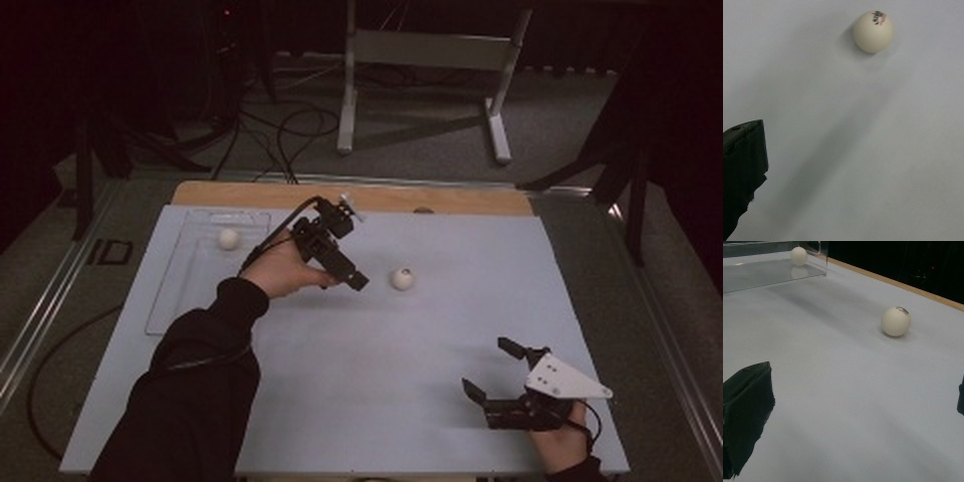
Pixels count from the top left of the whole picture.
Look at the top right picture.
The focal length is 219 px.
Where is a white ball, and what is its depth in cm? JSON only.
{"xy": [872, 32], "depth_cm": 20.3}
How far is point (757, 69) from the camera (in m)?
0.22
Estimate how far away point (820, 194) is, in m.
0.21
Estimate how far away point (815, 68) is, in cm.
23.0
